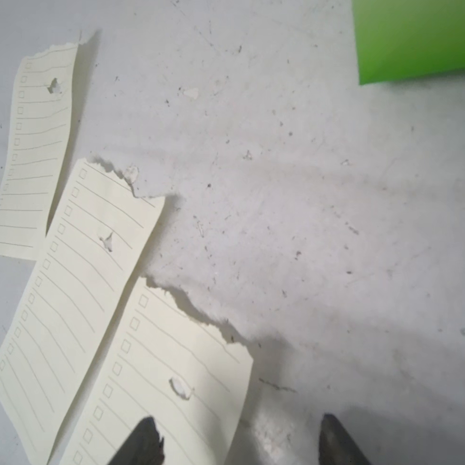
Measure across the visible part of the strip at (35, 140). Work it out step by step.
Physical size ≈ 13.3 cm
Edge pixels: (13, 257), (53, 46)
Size in the image = √((53 − 13)² + (257 − 46)²) = 215 px
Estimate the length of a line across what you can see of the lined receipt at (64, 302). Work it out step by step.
Physical size ≈ 12.7 cm
Edge pixels: (11, 421), (121, 179)
Size in the image = √((121 − 11)² + (421 − 179)²) = 266 px
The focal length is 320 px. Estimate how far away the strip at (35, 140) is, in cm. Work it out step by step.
Depth = focal length × physical size / size in the image = 320 × 13.3 / 215 = 19.8 cm
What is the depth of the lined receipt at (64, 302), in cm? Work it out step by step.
Depth = focal length × physical size / size in the image = 320 × 12.7 / 266 = 15.3 cm
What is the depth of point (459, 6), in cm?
7.9
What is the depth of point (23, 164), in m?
0.20
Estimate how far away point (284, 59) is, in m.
0.13
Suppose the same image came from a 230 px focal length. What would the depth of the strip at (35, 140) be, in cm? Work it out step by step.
Depth = focal length × physical size / size in the image = 230 × 13.3 / 215 = 14.2 cm
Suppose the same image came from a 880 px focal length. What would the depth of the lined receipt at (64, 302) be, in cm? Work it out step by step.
Depth = focal length × physical size / size in the image = 880 × 12.7 / 266 = 42.0 cm
